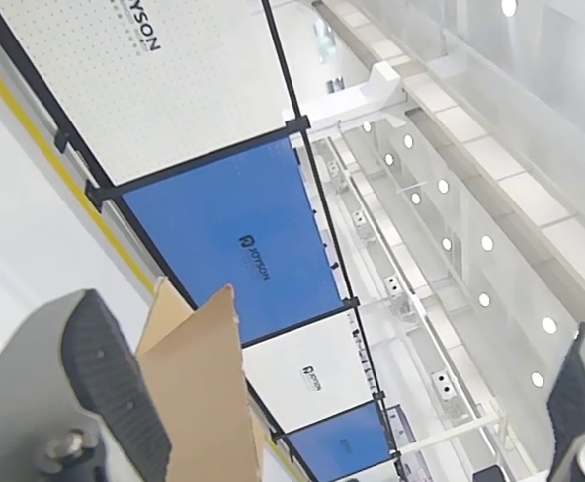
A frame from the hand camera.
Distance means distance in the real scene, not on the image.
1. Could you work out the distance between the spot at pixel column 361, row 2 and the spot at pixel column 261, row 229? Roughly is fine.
1195 centimetres.
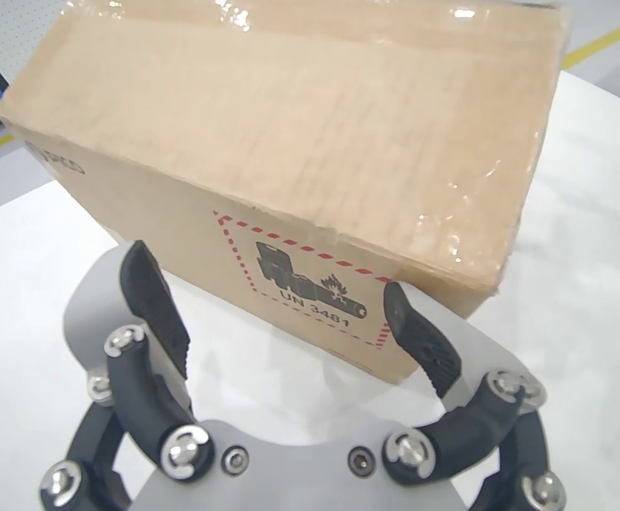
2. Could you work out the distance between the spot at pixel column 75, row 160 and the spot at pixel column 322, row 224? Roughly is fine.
16 centimetres.
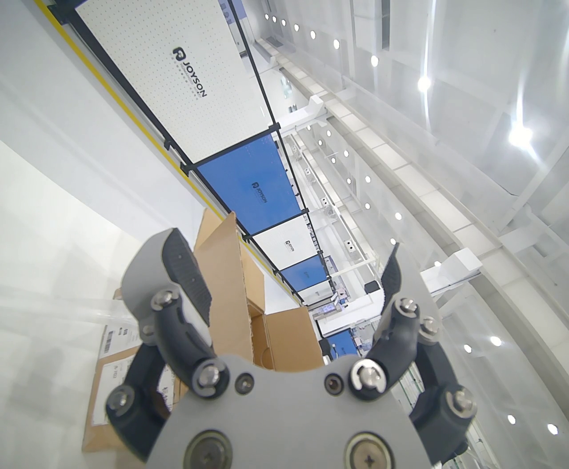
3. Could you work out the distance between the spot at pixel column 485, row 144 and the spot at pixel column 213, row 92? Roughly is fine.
809 centimetres.
